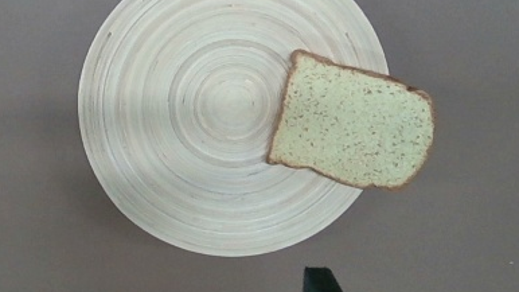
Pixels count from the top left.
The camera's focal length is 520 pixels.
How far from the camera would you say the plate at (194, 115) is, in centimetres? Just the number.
52.6
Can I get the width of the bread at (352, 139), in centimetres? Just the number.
14.0
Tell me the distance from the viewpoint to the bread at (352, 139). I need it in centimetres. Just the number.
49.3
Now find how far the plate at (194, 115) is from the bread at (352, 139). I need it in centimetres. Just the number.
15.5
